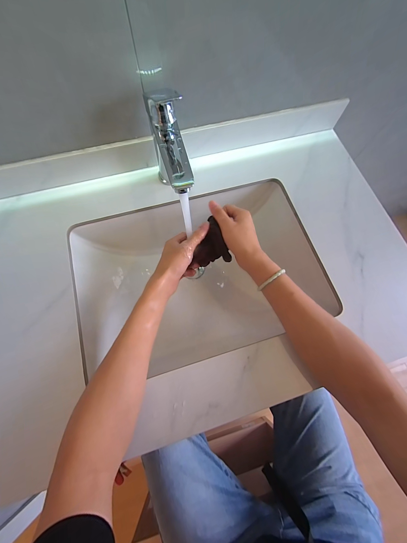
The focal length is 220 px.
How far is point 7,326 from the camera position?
1.208ft

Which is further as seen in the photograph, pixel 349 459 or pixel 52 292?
pixel 349 459

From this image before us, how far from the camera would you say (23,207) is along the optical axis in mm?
428

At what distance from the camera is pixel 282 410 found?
0.598 metres

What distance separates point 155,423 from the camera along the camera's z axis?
0.322 metres

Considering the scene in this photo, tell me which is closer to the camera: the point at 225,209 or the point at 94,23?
the point at 94,23

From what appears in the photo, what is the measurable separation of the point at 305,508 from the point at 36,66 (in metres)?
0.891

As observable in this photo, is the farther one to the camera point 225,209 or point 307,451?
point 307,451

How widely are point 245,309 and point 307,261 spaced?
0.161m

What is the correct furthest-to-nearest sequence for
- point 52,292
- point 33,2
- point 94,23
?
point 52,292, point 94,23, point 33,2

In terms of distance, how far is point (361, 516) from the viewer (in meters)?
0.449

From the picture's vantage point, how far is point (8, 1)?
0.763ft

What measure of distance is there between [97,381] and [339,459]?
0.575 meters

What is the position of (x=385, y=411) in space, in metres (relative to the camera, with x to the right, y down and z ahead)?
(0.216, 0.166, 0.263)

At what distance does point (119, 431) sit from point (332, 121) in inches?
27.71

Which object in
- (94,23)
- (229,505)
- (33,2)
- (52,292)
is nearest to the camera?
(33,2)

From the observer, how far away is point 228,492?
507 mm

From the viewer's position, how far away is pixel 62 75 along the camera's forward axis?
303 millimetres

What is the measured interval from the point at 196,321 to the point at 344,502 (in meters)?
0.482

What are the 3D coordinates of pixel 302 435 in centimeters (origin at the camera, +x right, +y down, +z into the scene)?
(24.0, 39.7, 53.7)

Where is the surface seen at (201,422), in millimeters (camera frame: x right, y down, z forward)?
(-3, 223, 328)

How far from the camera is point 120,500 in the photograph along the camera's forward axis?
0.626 m

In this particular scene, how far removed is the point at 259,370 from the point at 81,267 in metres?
0.373
